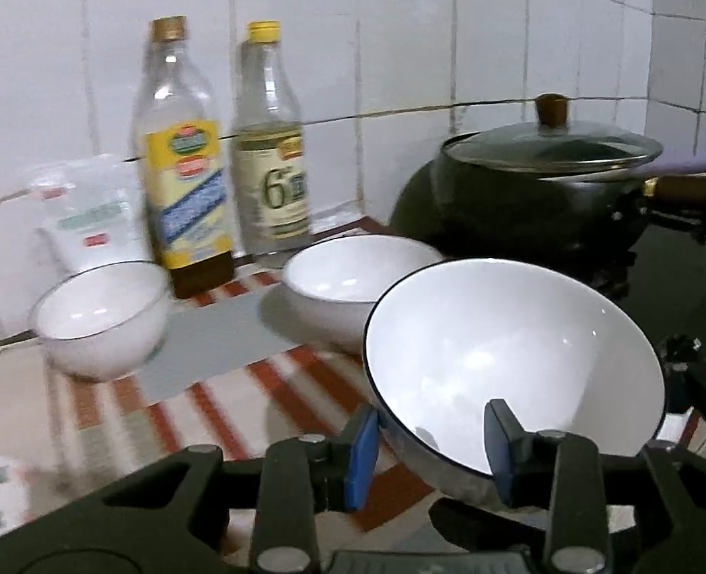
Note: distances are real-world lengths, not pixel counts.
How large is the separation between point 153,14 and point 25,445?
392 mm

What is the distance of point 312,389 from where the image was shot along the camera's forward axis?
13.55 inches

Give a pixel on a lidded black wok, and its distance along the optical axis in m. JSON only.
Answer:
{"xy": [547, 185], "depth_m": 0.441}

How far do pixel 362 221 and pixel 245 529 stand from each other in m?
0.441

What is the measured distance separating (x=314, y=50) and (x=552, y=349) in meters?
0.445

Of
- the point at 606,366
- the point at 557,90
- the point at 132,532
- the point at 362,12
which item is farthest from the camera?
the point at 557,90

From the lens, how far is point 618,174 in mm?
425

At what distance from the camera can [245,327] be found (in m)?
0.424

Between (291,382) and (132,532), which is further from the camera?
(291,382)

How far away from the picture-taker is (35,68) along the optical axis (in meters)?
0.368

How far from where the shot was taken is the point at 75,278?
1.287 ft

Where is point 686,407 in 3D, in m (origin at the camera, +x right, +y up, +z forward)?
(0.140, -0.051, 0.174)

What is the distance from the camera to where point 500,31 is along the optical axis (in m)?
0.646

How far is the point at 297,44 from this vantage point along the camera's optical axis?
50.8cm

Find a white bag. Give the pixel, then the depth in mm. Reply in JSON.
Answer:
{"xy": [89, 219], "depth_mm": 431}

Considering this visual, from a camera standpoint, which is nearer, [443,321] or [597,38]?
[443,321]

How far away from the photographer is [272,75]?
1.510 ft

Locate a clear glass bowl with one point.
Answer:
(103, 320)

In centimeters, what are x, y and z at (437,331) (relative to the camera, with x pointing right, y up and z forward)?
(3.7, -2.0, 22.0)

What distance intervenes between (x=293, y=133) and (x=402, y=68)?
0.680ft
